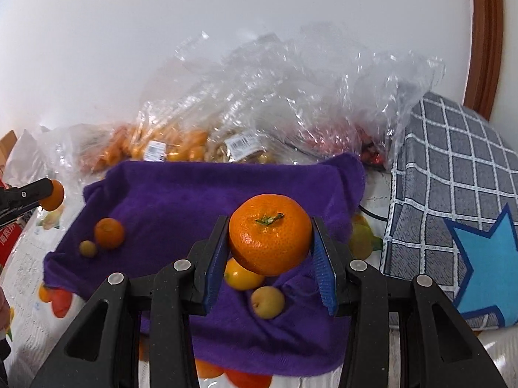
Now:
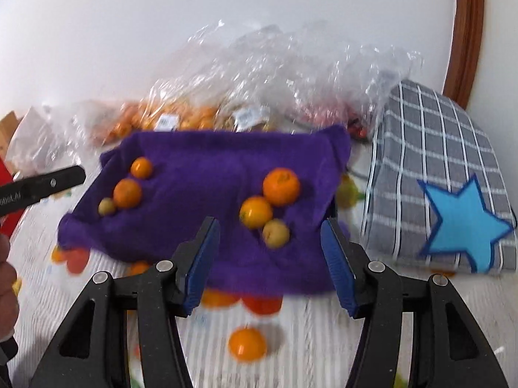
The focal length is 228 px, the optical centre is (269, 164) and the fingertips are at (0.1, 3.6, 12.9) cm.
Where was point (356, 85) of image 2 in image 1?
[371, 102]
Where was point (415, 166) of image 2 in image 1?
[442, 203]
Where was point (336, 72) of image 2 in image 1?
[346, 87]
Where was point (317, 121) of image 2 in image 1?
[324, 147]
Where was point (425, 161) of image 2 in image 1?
[454, 195]
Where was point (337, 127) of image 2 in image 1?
[349, 157]
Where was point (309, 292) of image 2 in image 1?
[304, 372]
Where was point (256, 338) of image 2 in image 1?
out of view
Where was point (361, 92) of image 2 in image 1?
[377, 112]
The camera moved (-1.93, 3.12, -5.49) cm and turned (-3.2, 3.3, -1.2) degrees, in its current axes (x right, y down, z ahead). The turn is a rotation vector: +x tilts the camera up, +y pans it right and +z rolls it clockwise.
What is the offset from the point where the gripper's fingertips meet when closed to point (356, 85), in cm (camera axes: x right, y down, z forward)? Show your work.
Match in image 1: (371, 102)
Lens distortion: too large to triangulate
Depth ≈ 29.0 cm
Right of the camera ≈ 12.2 cm
Down from the camera ≈ -11.1 cm
From the fingertips = (right, down, depth) − fingertips = (12.2, -11.1, 29.0) − (0.1, 3.6, 12.9) = (12.1, -14.7, 16.1) cm
Between the fingers? no
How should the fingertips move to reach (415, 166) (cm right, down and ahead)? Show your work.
Match in image 1: (442, 203)
Lens distortion: too large to triangulate
Depth ≈ 26.4 cm
Right of the camera ≈ 19.8 cm
Down from the camera ≈ 0.4 cm
From the fingertips = (right, down, depth) − fingertips = (19.8, 0.4, 26.4) − (0.1, 3.6, 12.9) = (19.7, -3.2, 13.5) cm
Between the fingers? no
